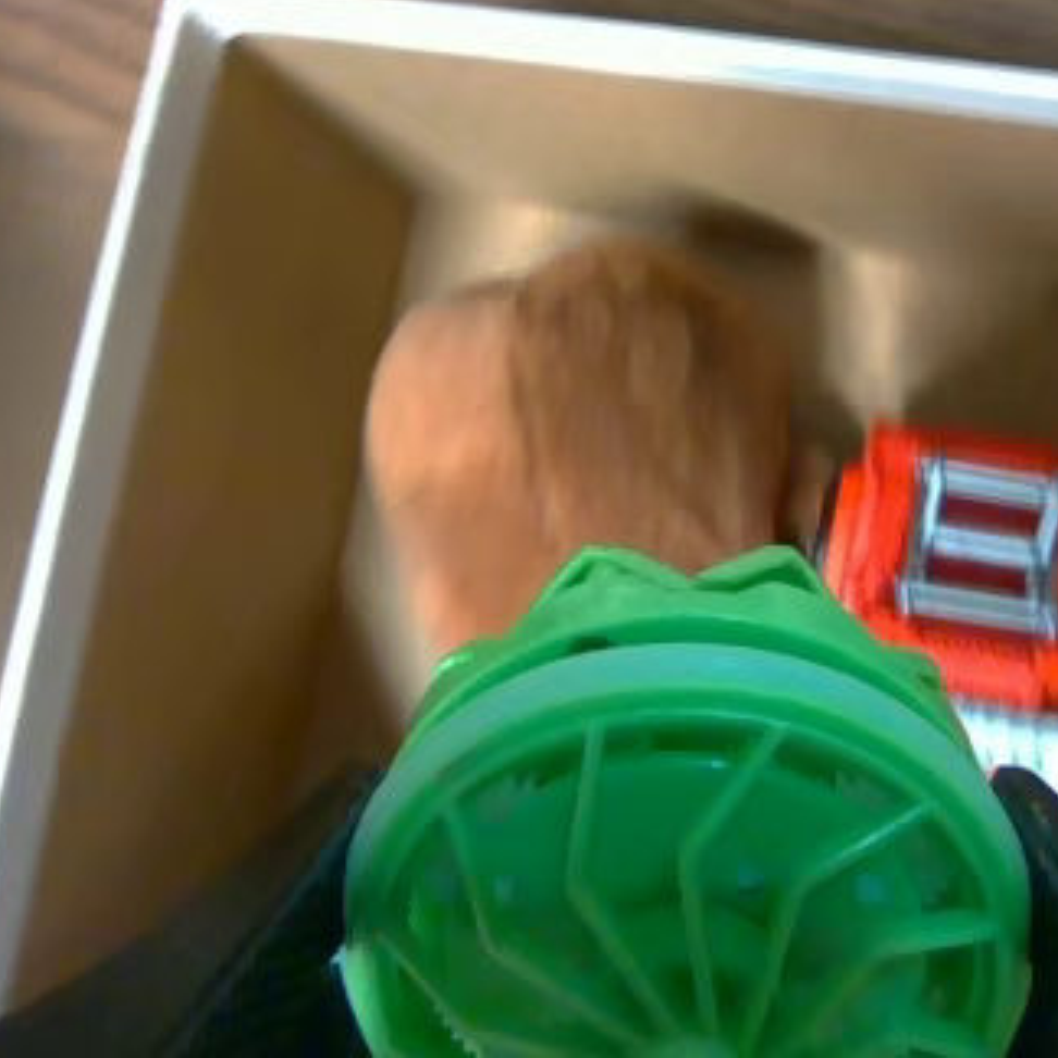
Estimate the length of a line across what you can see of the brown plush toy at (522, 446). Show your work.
Actual size ≈ 8.0 cm
Opposite edges: (375, 494), (789, 361)
Size in the image = √((789 - 375)² + (494 - 361)²) = 435 px
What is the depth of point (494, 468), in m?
0.173
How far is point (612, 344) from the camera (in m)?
0.178
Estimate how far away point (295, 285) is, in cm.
21.8
